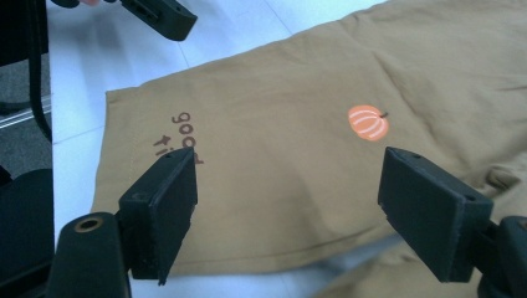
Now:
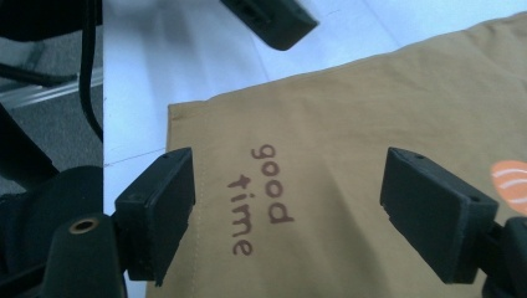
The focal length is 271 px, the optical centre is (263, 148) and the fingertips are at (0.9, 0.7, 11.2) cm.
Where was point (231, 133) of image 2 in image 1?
[157, 107]
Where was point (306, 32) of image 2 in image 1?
[192, 25]
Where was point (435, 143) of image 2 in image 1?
[311, 99]
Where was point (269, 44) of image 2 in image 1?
[165, 36]
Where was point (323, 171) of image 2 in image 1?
[228, 128]
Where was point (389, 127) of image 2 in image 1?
[277, 91]
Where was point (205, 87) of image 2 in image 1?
[132, 77]
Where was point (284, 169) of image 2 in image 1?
[196, 128]
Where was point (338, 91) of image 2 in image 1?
[242, 70]
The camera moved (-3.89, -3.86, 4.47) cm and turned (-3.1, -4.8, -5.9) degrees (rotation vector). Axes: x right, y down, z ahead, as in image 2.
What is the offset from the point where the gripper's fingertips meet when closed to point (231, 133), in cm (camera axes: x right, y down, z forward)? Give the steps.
Same point in image 1: (157, 107)
Lens distortion: small
Without the rotation = (157, 107) rotated by (3.1, 4.8, 5.9) degrees = (187, 84)
Parallax in y = 84 − 133 = -49 px
Pixels from centre = 84 − 148 = -64 px
Depth = (focal length × move down − pixels from centre × move ahead) / parallax = (271 × (-3.86) − (-64) × 4.47) / (-49) = (-1046.06 − (-286.08)) / (-49) = -759.98 / (-49) = 15.5 cm
Right of the camera = (x − centre x) × depth / focal length = (231 − 263) × 15.5 / 271 = -1.8 cm
Down from the camera = (y − centre y) × depth / focal length = (133 − 148) × 15.5 / 271 = -0.9 cm
From the fingertips = (right, down, depth) − fingertips = (-1.8, -0.9, 15.5) − (0.9, 0.7, 11.2) = (-2.7, -1.6, 4.3) cm
Between the fingers? no
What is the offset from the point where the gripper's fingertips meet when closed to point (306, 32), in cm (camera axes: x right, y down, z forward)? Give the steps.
Same point in image 1: (192, 25)
Lens distortion: small
Without the rotation = (192, 25) rotated by (3.1, 4.8, 5.9) degrees = (228, 3)
Parallax in x = 228 − 306 = -78 px
Pixels from centre = 228 − 263 = -35 px
Depth = (focal length × move right − pixels from centre × move ahead) / parallax = (271 × (-3.89) − (-35) × 4.47) / (-78) = (-1054.19 − (-156.45)) / (-78) = -897.74 / (-78) = 11.5 cm
Right of the camera = (x − centre x) × depth / focal length = (306 − 263) × 11.5 / 271 = 1.8 cm
Down from the camera = (y − centre y) × depth / focal length = (32 − 148) × 11.5 / 271 = -4.9 cm
From the fingertips = (right, down, depth) − fingertips = (1.8, -4.9, 11.5) − (0.9, 0.7, 11.2) = (0.9, -5.6, 0.3) cm
Between the fingers? no
